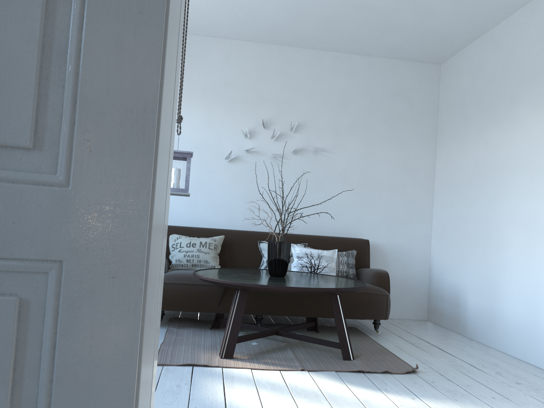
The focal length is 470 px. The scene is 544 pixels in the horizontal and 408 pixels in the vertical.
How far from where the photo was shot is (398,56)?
5053 millimetres

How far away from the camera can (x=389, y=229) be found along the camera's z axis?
507cm

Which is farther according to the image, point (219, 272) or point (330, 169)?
point (330, 169)

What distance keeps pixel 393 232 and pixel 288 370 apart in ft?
8.60

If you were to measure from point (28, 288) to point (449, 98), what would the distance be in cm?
497

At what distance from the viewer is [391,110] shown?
5115 millimetres

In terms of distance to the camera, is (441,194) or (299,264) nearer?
(299,264)

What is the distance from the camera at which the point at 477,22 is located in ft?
13.7

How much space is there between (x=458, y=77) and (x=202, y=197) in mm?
2888

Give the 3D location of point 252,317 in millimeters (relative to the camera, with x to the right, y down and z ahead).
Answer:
(-187, 1014, 4536)

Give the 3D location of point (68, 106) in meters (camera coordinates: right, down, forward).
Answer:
(-0.32, -0.17, 0.74)

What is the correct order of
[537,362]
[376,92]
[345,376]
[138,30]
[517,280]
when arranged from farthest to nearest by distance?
[376,92] → [517,280] → [537,362] → [345,376] → [138,30]

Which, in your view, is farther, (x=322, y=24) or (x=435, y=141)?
(x=435, y=141)

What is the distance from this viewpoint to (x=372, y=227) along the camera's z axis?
5041mm

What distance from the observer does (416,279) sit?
5.09 meters

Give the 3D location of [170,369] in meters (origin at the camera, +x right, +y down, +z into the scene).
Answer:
(-0.59, 0.91, 2.75)

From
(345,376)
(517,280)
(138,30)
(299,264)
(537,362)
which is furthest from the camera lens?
(299,264)

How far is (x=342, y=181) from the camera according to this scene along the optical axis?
5.01 m

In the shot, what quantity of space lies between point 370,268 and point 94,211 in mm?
4243

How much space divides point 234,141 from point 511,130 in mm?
2565

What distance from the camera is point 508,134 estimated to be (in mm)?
3921

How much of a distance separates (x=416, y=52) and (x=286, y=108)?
1483mm

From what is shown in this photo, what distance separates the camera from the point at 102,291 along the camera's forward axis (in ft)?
2.44
